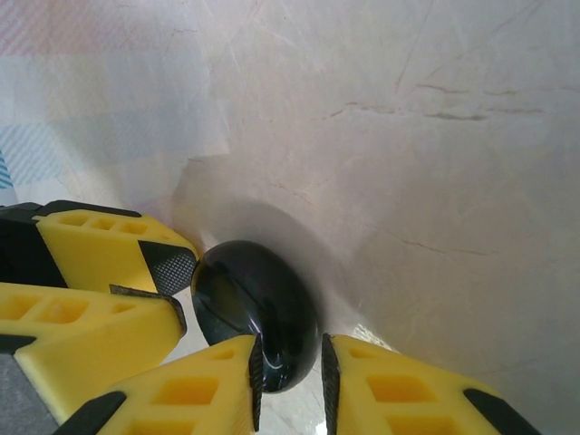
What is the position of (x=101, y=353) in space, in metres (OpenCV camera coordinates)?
(-0.049, 0.036, 0.094)

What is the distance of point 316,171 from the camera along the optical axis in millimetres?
90

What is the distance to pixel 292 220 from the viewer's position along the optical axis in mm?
102

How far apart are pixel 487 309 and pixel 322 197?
4.4 centimetres

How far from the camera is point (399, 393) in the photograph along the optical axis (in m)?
0.07

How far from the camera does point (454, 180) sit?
0.219ft

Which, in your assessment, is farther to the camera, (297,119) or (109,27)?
(109,27)

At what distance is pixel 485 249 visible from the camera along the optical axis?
67 mm

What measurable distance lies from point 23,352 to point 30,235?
0.07 m

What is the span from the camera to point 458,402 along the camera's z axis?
5.8 centimetres

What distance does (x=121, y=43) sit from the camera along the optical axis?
139 mm

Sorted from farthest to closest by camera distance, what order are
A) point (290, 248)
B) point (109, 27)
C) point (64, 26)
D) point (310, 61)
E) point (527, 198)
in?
point (64, 26) → point (109, 27) → point (290, 248) → point (310, 61) → point (527, 198)

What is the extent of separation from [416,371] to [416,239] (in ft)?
0.09

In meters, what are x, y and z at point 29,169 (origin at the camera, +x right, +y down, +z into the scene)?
(-0.254, -0.049, 0.350)

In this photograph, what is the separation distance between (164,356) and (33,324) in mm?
37

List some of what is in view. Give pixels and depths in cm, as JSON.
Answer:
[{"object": "case", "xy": [258, 304], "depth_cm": 9.6}]

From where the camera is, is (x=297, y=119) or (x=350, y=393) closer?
(x=350, y=393)

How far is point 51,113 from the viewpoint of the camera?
236mm
